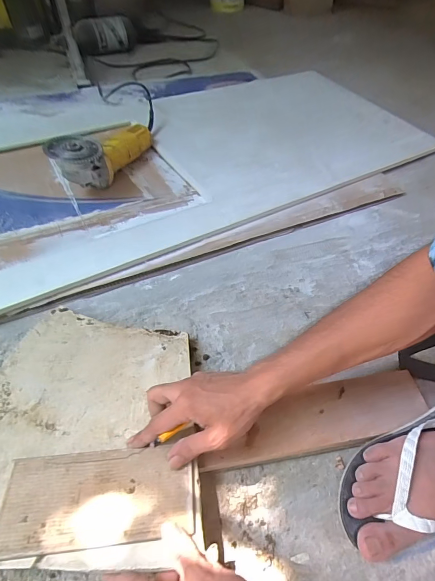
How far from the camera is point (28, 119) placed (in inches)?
38.01

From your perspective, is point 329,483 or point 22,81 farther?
point 22,81

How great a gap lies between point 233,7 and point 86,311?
1.89m

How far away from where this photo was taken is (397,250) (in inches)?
27.91

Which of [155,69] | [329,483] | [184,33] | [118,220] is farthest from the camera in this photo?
[184,33]

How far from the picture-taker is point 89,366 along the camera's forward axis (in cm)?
49.2

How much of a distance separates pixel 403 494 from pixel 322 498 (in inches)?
3.85

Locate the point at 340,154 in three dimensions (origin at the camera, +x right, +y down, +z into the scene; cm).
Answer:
(31.3, -33.0, 89.5)

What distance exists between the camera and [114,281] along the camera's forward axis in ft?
2.04

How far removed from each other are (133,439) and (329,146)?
833 millimetres

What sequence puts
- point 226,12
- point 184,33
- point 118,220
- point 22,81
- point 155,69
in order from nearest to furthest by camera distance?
point 118,220 → point 22,81 → point 155,69 → point 184,33 → point 226,12

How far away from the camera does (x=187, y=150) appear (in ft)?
2.92

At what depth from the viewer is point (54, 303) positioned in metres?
0.59

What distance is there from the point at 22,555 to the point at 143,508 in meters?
0.12

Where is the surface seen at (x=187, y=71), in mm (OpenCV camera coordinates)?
(-89, -700, 1249)

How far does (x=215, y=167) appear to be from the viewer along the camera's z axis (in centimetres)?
84.2

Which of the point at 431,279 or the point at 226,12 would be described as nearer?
the point at 431,279

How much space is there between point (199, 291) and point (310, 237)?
27.2 cm

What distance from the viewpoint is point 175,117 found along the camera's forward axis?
1.00 m

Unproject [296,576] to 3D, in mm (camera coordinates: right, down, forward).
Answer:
(88, 317, 342)

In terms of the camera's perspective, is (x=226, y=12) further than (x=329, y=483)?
Yes

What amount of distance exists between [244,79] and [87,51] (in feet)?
1.71

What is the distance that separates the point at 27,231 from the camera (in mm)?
687
